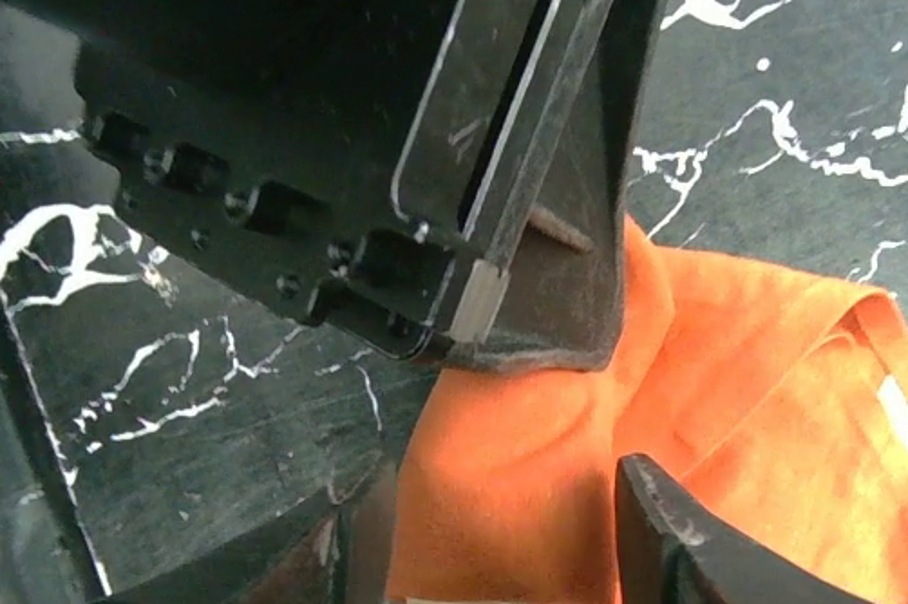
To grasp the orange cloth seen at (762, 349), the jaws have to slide right.
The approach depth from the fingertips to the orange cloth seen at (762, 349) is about 3.6 centimeters.
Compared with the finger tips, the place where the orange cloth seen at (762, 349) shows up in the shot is higher.
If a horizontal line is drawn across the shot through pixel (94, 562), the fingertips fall above it.
